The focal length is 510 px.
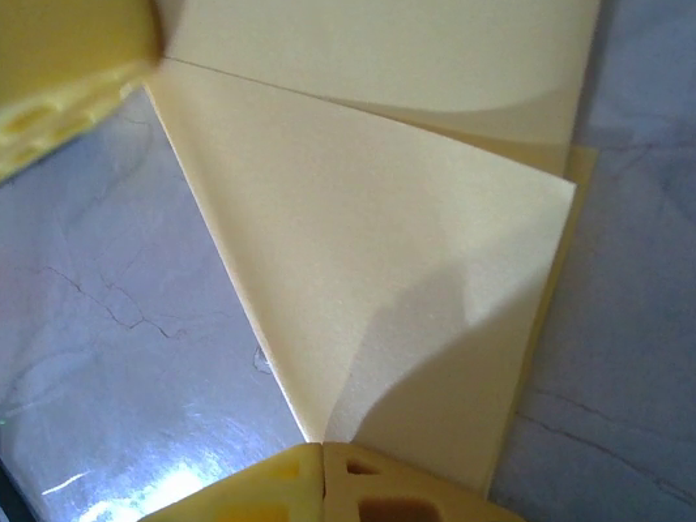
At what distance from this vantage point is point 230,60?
90 millimetres

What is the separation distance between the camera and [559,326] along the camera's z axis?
62 millimetres

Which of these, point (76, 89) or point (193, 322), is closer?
point (76, 89)

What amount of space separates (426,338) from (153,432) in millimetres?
103

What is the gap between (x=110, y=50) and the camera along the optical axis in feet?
0.298

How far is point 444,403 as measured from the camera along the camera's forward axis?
7.4 cm

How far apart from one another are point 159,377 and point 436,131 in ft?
0.330

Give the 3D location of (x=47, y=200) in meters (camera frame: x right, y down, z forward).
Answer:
(-0.096, -0.020, 0.159)

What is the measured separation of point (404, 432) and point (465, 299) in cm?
2.5

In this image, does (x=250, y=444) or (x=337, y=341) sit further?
(x=250, y=444)

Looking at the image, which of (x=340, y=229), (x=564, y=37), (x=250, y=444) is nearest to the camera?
(x=564, y=37)

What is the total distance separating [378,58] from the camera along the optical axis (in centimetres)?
7.1

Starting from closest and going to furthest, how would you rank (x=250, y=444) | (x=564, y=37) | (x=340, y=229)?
(x=564, y=37), (x=340, y=229), (x=250, y=444)

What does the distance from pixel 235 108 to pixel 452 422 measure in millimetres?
64

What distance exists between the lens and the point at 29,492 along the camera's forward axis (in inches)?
10.16

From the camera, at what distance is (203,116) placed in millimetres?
97

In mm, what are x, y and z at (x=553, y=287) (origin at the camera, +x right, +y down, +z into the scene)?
(24, 3, 62)

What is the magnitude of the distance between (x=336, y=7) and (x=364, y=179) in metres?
0.025

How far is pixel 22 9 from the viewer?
79mm

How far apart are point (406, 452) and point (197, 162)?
6.7 cm

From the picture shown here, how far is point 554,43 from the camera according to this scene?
57 millimetres

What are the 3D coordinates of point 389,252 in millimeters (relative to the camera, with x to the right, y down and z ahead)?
(6, -1, 75)

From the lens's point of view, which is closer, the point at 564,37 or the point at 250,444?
the point at 564,37
